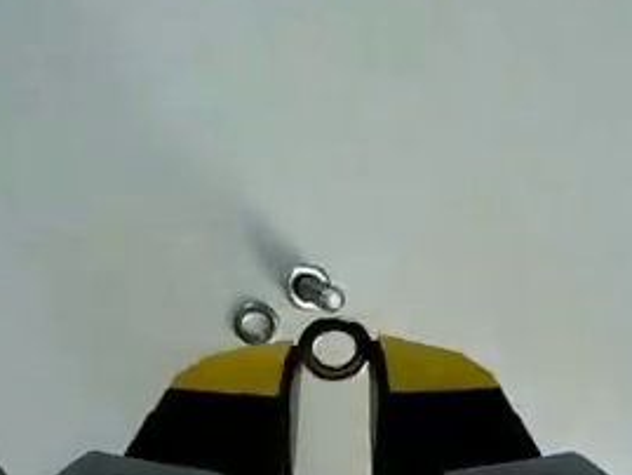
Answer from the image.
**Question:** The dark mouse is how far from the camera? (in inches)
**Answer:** There isn't a dark mouse in this view.

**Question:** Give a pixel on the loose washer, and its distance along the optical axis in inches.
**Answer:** (257,325), 8.4 inches

